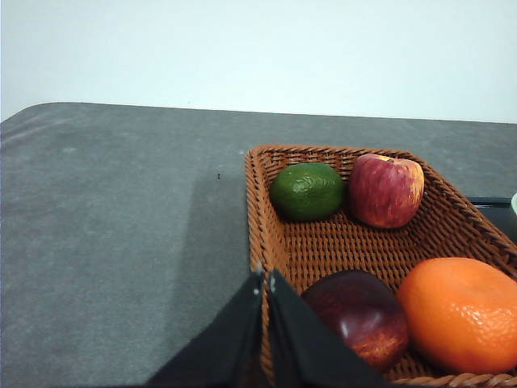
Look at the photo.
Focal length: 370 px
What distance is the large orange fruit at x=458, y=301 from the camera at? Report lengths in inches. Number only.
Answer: 8.4
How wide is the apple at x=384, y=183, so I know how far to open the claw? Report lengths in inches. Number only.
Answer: 2.7
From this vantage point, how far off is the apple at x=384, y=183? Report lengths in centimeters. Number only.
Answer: 33.7
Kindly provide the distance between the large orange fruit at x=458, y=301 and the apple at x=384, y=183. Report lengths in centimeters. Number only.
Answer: 14.2
